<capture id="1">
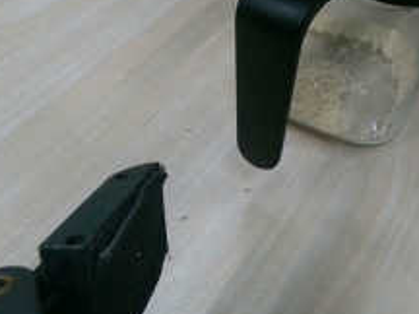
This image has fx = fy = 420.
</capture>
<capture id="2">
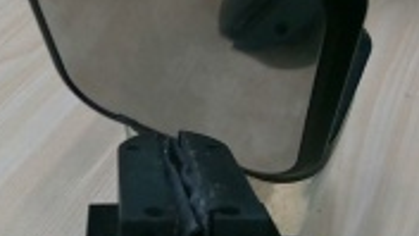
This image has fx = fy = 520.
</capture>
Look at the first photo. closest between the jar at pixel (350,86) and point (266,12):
Point (266,12)
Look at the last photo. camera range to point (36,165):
24.6 centimeters
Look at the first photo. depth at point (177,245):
14.7 centimeters
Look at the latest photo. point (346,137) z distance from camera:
26.6 centimeters
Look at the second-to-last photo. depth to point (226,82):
19.1 centimeters
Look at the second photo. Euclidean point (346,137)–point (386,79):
5.0 centimeters
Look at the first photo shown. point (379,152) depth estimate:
16.0 centimeters
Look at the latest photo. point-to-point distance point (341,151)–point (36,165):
14.8 centimeters
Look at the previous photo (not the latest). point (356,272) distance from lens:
13.4 centimeters
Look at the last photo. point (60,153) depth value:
25.2 centimeters
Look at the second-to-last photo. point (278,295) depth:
13.3 centimeters
